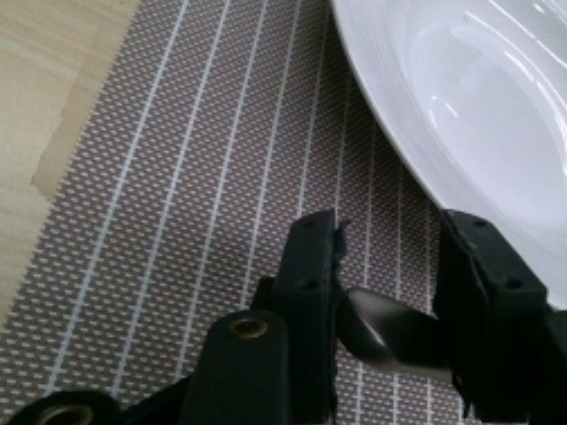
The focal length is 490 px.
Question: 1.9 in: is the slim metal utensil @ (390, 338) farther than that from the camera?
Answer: yes

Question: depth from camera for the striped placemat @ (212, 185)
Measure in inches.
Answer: About 5.7 in.

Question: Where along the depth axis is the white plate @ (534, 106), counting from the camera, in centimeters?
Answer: 23.5 cm or so.

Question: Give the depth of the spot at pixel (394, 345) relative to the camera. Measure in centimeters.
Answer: Approximately 8.6 cm.

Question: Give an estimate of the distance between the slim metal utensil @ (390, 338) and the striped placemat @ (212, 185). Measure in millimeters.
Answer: About 77 mm.

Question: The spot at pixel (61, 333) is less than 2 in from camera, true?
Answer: no

